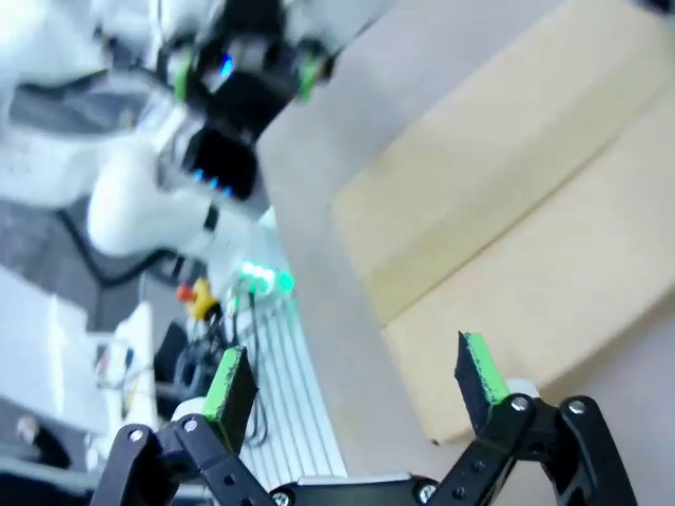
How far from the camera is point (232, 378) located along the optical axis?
0.130m

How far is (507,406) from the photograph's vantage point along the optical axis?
0.097 meters

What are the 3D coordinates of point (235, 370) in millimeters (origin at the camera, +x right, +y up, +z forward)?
(-35, -39, 135)

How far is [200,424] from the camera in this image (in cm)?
10.2

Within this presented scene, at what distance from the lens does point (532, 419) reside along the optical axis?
3.72 inches

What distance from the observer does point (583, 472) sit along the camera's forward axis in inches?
2.85

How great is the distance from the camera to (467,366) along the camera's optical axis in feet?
0.434

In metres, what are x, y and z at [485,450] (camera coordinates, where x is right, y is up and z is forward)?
(0.038, -0.046, 0.082)

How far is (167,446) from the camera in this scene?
9.8 cm

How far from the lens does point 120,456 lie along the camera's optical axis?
0.282 feet

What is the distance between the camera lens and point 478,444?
85mm
